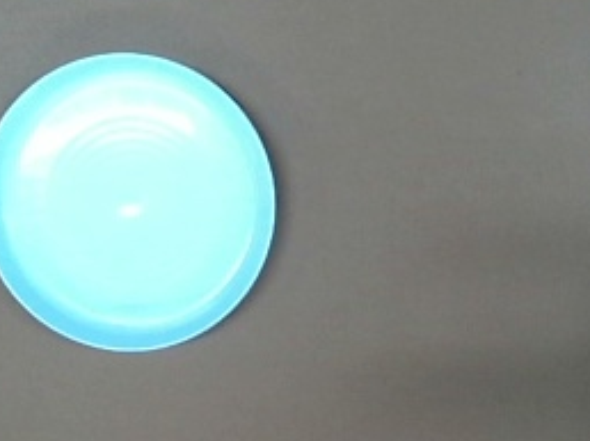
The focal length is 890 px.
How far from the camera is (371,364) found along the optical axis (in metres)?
0.579

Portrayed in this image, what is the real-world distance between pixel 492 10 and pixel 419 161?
10.3 centimetres

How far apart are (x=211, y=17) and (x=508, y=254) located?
242mm

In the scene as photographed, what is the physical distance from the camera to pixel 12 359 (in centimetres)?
58.4

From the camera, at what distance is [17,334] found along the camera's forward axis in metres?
0.583

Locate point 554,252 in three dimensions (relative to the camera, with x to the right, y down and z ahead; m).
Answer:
(0.168, 0.022, 0.574)

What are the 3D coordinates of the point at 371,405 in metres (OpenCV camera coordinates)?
(0.051, 0.124, 0.581)

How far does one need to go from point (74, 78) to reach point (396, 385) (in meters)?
0.284

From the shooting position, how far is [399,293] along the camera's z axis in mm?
577

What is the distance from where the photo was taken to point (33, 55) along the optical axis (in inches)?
22.56

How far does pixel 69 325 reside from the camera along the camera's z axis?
570 millimetres

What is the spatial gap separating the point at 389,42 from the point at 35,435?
347 millimetres

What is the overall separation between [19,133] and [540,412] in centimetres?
38.4

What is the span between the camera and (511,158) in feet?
1.875

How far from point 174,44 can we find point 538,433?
34.7cm

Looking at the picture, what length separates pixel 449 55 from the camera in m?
0.569

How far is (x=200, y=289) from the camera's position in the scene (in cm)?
57.3

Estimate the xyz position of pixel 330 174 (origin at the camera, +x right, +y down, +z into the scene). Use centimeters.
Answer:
(2.3, -2.8, 57.4)
